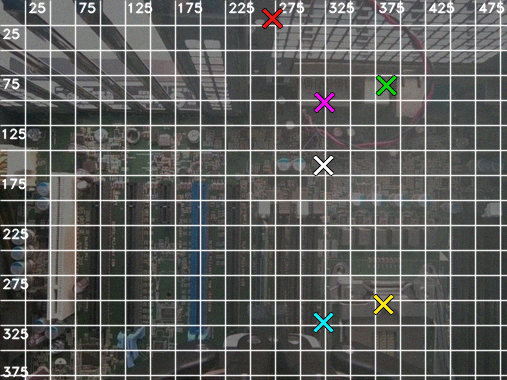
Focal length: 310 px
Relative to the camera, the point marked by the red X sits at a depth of 12.4 centimeters.
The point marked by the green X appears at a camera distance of 17.0 centimeters.
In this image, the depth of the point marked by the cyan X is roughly 19.4 centimeters.
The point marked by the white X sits 19.7 centimeters from the camera.
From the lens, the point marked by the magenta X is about 19.0 centimeters away.
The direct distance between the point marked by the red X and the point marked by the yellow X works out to 16.8 centimeters.
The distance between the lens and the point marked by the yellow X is 18.9 centimeters.
